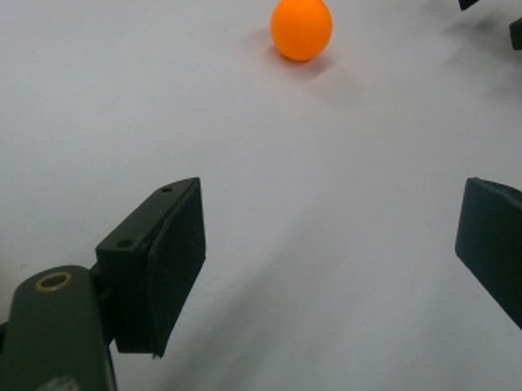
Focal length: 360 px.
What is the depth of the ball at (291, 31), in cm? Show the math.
Real size: about 3.9 cm
Opposite edges: (269, 31), (331, 31)
Size in the image = 331 - 269 = 62 px
Depth = focal length * real size / size in the image = 360 * 3.9 / 62 = 22.6 cm
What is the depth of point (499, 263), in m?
0.09
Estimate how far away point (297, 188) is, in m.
0.18
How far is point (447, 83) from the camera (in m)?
0.26
